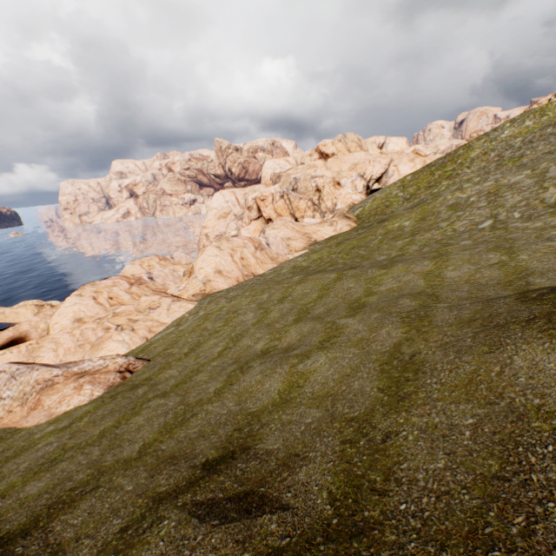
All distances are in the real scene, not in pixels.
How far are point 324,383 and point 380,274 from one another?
11.0 metres

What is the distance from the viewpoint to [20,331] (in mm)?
37625

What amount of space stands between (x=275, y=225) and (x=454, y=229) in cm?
3234

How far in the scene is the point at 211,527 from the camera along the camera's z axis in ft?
13.1

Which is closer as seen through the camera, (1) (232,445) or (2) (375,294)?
(1) (232,445)

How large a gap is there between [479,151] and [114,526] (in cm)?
6587

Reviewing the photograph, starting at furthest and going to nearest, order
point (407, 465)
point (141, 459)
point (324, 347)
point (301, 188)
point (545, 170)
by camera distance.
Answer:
point (301, 188) > point (545, 170) > point (324, 347) > point (141, 459) > point (407, 465)

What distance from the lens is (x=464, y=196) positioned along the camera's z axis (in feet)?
94.8

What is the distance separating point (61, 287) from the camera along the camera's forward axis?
71.7 metres

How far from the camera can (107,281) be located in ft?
110

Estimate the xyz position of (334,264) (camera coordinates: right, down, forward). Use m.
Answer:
(5.36, -1.29, 26.59)

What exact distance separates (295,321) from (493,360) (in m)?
10.1

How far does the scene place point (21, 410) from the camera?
48.0 feet

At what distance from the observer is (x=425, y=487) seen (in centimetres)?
380

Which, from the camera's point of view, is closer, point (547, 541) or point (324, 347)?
point (547, 541)

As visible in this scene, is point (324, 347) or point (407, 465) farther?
point (324, 347)

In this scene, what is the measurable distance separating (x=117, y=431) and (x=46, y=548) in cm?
483

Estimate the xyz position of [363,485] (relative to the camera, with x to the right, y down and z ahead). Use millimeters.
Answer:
(1306, 3162, 4242)

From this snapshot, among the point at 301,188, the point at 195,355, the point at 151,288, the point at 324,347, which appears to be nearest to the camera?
the point at 324,347

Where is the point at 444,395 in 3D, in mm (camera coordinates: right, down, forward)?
(3254, 2302, 5438)

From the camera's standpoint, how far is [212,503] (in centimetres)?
469

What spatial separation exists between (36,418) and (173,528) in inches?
549

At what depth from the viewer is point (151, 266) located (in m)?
54.9
